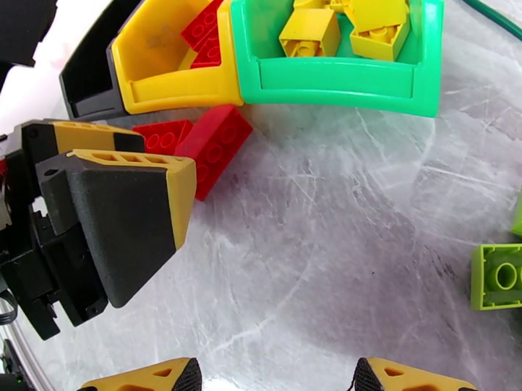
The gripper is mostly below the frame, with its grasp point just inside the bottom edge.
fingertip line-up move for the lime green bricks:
11.6 cm to the right, then 1.0 cm up
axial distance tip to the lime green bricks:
3.0 cm
